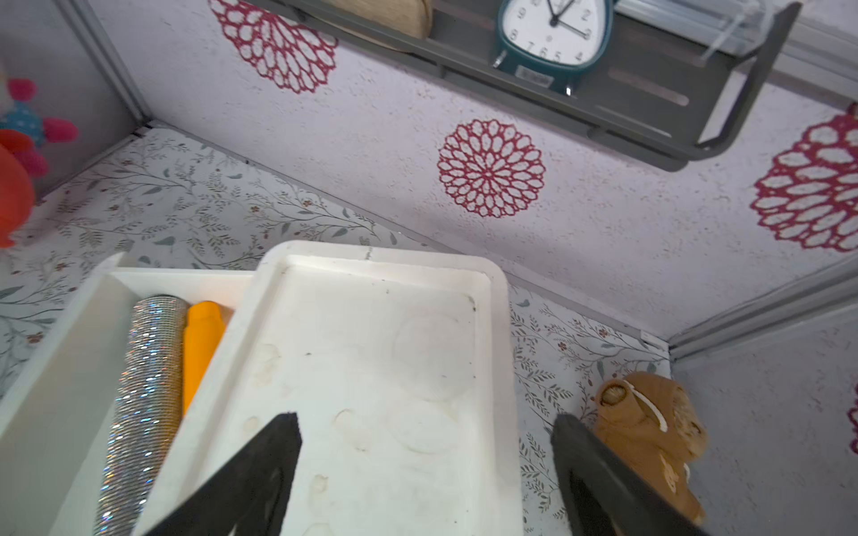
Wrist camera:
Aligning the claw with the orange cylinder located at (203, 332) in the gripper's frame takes 7.9 inches to the left and 3.3 inches down.
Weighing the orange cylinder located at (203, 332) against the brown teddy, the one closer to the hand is the orange cylinder.
